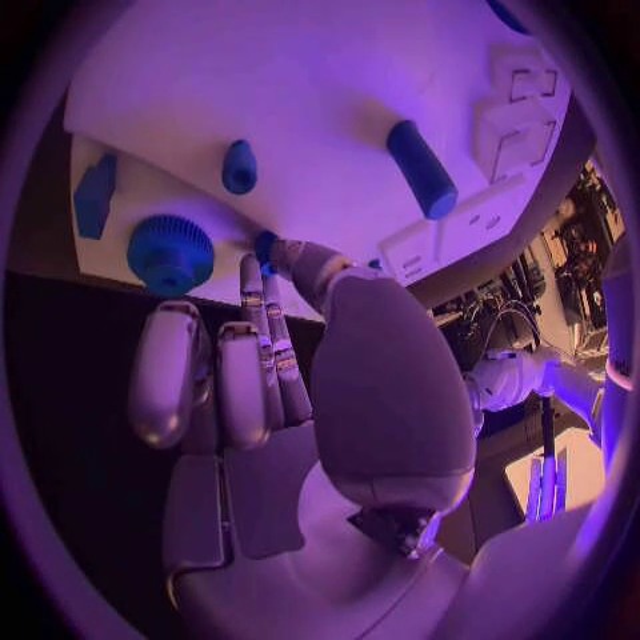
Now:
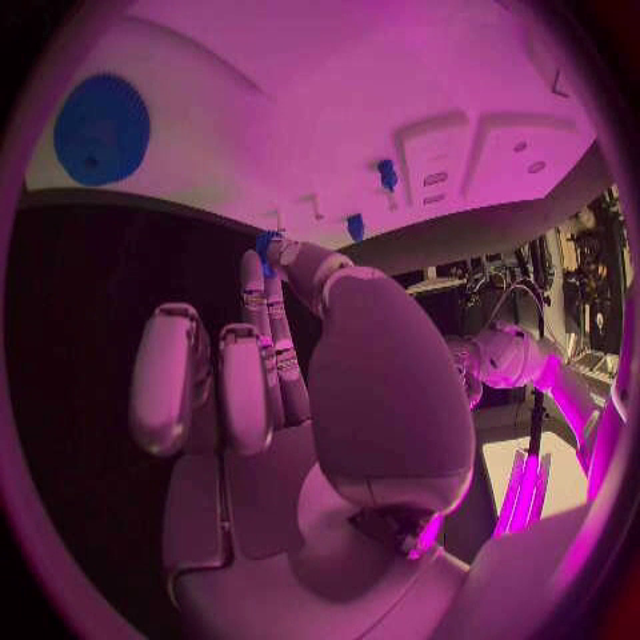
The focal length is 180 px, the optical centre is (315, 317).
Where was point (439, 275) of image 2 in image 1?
[436, 314]
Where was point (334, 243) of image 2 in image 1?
hidden
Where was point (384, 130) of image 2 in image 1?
[371, 244]
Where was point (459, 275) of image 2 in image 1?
[455, 309]
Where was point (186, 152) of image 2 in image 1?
[232, 273]
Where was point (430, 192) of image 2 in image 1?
[409, 269]
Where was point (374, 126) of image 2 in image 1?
[363, 244]
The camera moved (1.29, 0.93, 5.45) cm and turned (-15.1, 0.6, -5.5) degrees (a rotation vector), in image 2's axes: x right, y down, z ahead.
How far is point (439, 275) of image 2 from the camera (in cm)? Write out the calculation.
In image 1: (436, 314)
Lens distortion: too large to triangulate
Depth ≈ 140.9 cm
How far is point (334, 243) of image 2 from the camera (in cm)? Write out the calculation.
In image 1: hidden, so can't triangulate
Depth ≈ 29.2 cm
